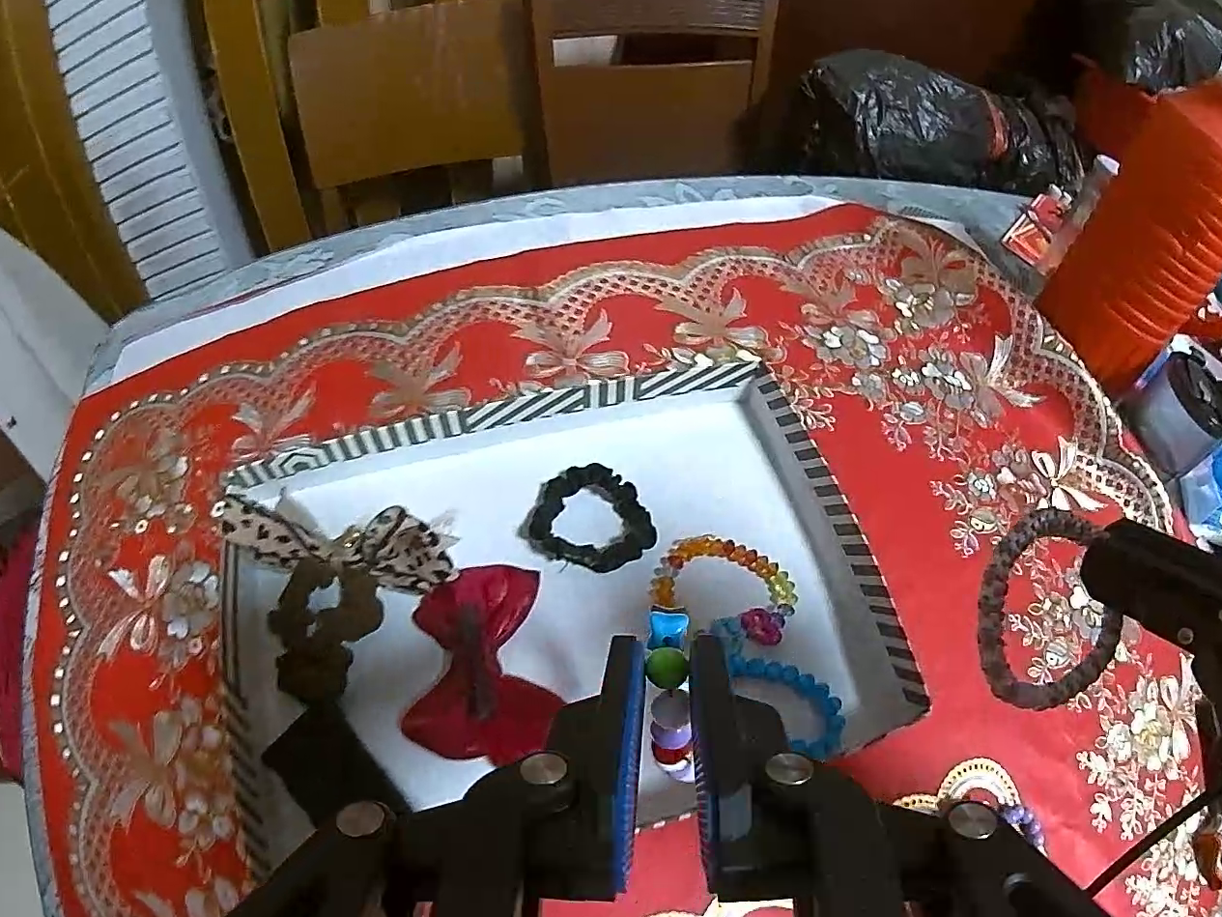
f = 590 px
Tell me whether the red bow needs to go down or up in the image to reach the black scrunchie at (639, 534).
A) down
B) up
B
Does the black scrunchie measure narrower than 0.1 m?
A) Yes
B) No
A
